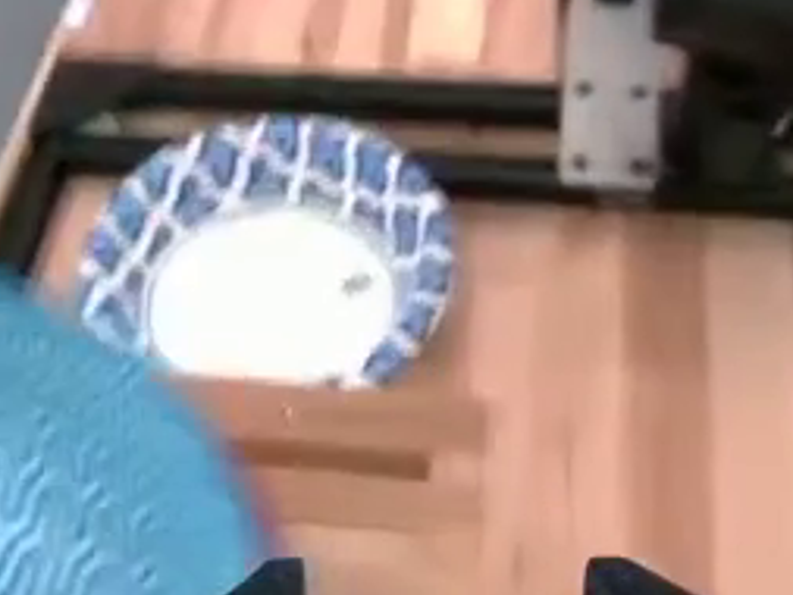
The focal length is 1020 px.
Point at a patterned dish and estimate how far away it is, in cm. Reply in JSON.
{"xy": [271, 245], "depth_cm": 55.6}
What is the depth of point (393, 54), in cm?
63.3
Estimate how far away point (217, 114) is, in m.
0.60
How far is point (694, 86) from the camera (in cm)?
50.6
